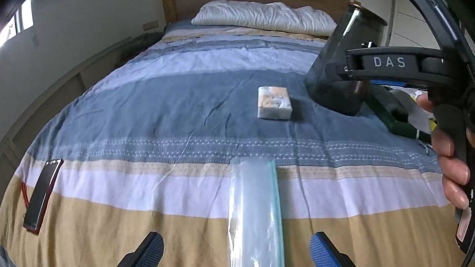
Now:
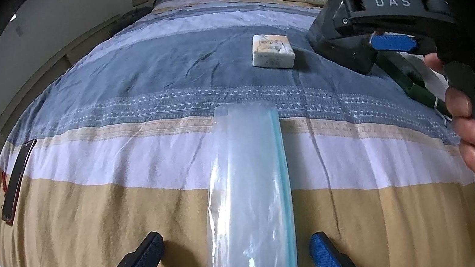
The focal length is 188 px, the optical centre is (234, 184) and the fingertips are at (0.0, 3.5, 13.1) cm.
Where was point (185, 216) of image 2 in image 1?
[210, 236]
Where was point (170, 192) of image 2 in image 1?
[199, 219]
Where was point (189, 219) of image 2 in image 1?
[214, 238]
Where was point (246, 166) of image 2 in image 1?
[252, 202]
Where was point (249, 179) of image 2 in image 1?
[254, 212]
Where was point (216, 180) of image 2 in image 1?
[233, 212]
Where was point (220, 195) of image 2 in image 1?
[236, 222]
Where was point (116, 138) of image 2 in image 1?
[151, 175]
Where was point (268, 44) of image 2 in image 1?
[270, 99]
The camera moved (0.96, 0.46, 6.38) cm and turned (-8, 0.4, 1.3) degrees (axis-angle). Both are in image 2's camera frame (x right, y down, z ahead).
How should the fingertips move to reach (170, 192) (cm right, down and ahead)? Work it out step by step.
Same point in image 1: (199, 219)
Lens distortion: small
With the camera's turn undone = (199, 219) rotated by (8, -0.4, -1.3) degrees = (199, 193)
Parallax in x = 199 - 170 = 29 px
Pixels from centre = 199 - 234 = -35 px
Depth = (focal length · move right - pixels from centre · move ahead) / parallax = (188 · 0.96 - (-35) · 6.38) / 29 = (180.48 - (-223.3)) / 29 = 403.78 / 29 = 13.9 cm
Right of the camera ≈ -4.9 cm
Down from the camera ≈ 0.6 cm
From the fingertips = (right, down, depth) - fingertips = (-4.9, 0.6, 13.9) - (0.0, 3.5, 13.1) = (-4.9, -2.9, 0.8) cm
Between the fingers? no
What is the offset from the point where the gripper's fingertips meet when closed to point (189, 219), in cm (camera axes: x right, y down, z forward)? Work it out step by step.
Same point in image 1: (214, 238)
Lens distortion: small
With the camera's turn undone = (214, 238) rotated by (8, -0.4, -1.3) degrees = (214, 211)
Parallax in x = 214 - 189 = 25 px
Pixels from centre = 214 - 234 = -20 px
Depth = (focal length · move right - pixels from centre · move ahead) / parallax = (188 · 0.96 - (-20) · 6.38) / 25 = (180.48 - (-127.6)) / 25 = 308.08 / 25 = 12.3 cm
Right of the camera = (x - centre x) · depth / focal length = (189 - 234) · 12.3 / 188 = -2.9 cm
Down from the camera = (y - centre y) · depth / focal length = (219 - 184) · 12.3 / 188 = 2.3 cm
From the fingertips = (right, down, depth) - fingertips = (-2.9, 2.3, 12.3) - (0.0, 3.5, 13.1) = (-2.9, -1.2, -0.8) cm
Between the fingers? maybe
